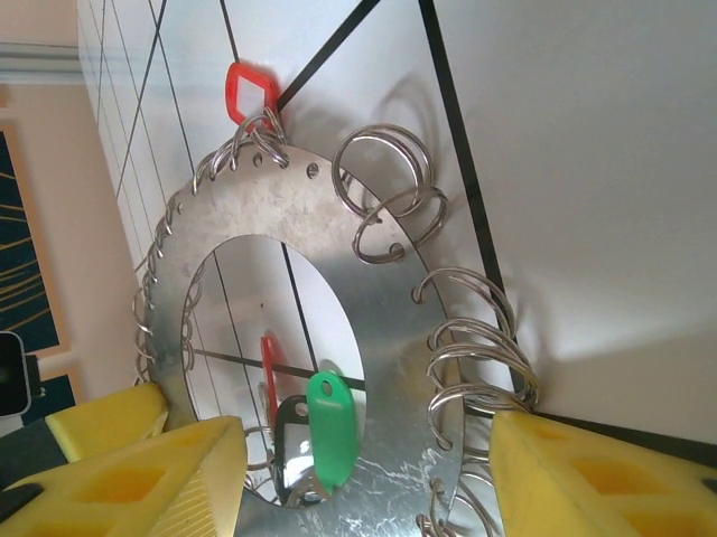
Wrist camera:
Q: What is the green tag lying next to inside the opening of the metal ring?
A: A black tag
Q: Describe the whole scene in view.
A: A flat metal ring with many small wire rings looped through holes around its edge lies on a white surface with dark lines. Colored plastic tags in red, green and black are with it, and yellow gripper fingers reach in from the bottom of the view. A beige wall with a dark framed picture is visible at the left.
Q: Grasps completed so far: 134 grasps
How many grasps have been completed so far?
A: So far, 134 grasps have been completed.
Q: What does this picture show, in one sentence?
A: Yellow gripper fingers are positioned at a flat metal ring that holds many small wire rings and some colored plastic tags on a white surface with dark lines.
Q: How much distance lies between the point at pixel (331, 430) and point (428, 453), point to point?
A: 55mm.
